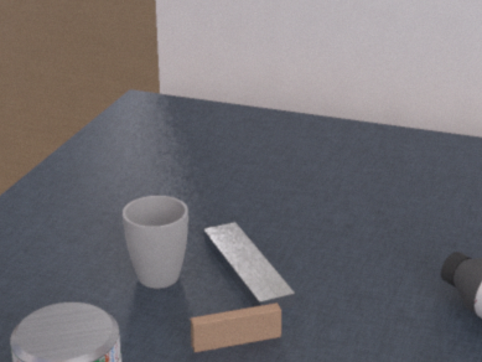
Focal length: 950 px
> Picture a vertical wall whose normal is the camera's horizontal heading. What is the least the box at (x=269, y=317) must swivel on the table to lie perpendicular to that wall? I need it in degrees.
74
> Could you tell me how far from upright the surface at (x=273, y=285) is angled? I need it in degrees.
90
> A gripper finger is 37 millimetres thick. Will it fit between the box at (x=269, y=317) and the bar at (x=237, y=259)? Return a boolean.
False
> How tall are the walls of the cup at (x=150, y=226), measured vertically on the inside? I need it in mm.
70
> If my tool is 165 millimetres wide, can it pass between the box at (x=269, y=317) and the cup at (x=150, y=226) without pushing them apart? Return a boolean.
False
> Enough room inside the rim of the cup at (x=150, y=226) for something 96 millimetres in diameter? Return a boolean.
False
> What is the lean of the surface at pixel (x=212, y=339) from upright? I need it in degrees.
0
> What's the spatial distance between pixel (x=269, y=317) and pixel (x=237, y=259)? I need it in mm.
109
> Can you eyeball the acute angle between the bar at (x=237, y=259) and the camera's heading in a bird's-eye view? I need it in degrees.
23
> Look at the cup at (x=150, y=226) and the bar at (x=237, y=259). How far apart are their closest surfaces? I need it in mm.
40
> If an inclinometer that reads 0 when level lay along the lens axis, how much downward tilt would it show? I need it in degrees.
27
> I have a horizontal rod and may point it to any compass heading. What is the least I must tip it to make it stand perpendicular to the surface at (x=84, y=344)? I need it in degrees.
90
